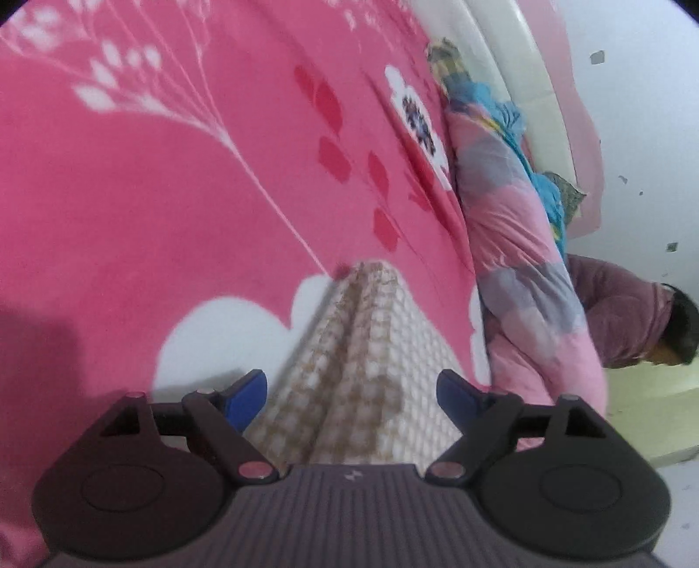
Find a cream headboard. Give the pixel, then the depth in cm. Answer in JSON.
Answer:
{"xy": [537, 109], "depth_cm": 98.6}

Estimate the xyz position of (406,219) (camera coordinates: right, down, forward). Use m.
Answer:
(0.069, -0.097, 0.393)

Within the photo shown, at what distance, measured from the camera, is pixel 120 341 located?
10.7 centimetres

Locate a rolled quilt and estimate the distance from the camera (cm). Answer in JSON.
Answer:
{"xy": [515, 244], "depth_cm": 53.6}

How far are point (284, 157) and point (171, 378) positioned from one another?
0.166 m

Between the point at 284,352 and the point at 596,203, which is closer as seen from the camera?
the point at 284,352

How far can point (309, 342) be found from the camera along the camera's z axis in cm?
20.8

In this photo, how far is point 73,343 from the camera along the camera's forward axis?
88 millimetres

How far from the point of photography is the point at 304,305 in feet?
0.695

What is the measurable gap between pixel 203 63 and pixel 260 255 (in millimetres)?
135

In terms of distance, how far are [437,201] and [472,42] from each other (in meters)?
0.906

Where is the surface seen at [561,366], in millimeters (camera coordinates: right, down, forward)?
(390, 128, 507)

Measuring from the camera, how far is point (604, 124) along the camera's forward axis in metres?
0.935

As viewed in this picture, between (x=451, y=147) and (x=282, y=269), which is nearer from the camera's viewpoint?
(x=282, y=269)

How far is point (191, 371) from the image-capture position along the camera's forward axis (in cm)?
13.4

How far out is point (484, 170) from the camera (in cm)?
59.0

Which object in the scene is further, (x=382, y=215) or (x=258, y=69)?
(x=382, y=215)

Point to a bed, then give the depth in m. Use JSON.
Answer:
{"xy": [131, 197], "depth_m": 0.116}

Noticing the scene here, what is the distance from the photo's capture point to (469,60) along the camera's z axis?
0.905 m

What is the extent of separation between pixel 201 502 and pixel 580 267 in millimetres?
1105
